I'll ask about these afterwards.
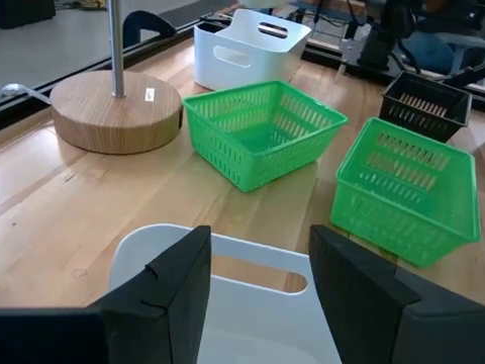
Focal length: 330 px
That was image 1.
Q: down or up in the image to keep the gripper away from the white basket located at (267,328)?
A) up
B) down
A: A) up
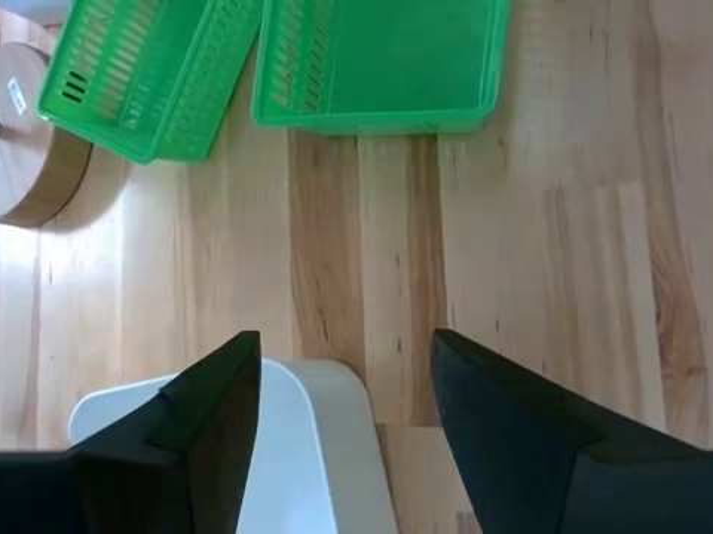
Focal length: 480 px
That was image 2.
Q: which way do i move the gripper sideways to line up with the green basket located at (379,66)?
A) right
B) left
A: A) right
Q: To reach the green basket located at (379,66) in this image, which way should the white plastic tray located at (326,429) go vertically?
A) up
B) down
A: A) up
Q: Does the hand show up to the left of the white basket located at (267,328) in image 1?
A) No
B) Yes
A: B) Yes
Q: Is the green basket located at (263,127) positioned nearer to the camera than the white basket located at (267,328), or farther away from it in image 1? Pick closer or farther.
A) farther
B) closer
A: A) farther
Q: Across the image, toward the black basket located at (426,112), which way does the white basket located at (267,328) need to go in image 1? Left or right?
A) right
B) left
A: A) right
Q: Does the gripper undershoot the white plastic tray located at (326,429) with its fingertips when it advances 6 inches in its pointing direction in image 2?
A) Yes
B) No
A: B) No
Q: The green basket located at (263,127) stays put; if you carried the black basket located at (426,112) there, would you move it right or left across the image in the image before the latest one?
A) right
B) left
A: B) left
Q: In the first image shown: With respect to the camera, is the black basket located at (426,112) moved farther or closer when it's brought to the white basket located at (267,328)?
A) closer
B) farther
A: A) closer
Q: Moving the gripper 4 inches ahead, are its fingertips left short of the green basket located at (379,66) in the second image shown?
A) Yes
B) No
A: A) Yes
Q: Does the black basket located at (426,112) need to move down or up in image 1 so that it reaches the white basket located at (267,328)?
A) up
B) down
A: B) down
